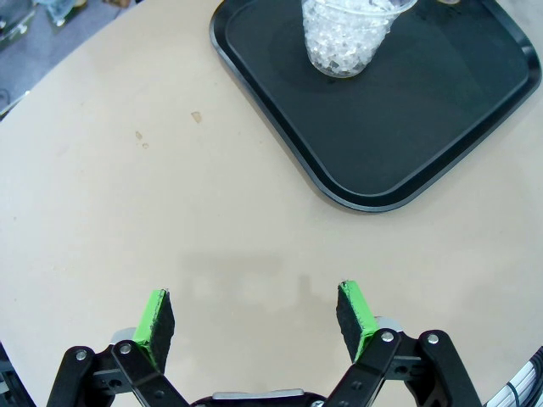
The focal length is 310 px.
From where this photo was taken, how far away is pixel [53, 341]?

9.8 inches

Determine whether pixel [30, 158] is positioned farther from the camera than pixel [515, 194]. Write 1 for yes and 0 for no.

1

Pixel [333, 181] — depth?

9.7 inches

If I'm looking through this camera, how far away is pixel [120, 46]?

11.0 inches

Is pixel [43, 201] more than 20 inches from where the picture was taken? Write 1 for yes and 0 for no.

0

